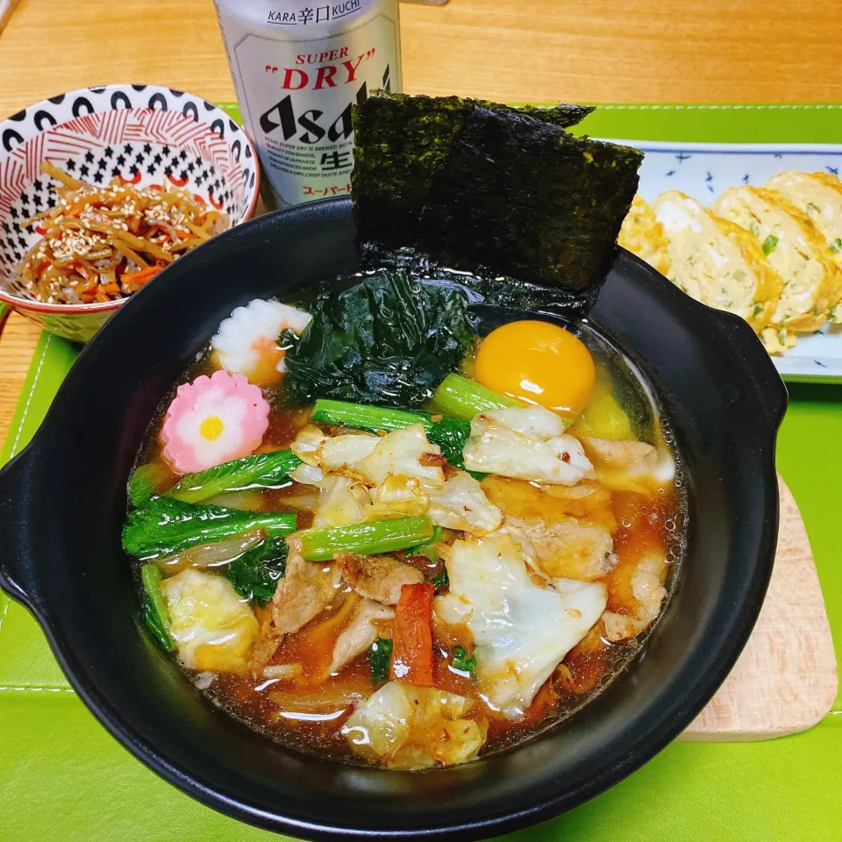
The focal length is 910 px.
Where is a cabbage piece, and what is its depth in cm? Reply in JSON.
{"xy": [514, 619], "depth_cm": 23.7}
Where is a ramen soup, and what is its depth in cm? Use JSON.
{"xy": [403, 521], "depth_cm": 24.8}
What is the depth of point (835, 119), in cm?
40.1
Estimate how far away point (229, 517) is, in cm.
25.7
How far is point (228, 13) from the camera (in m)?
0.270
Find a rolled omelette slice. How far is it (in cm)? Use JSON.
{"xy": [717, 260], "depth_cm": 32.6}
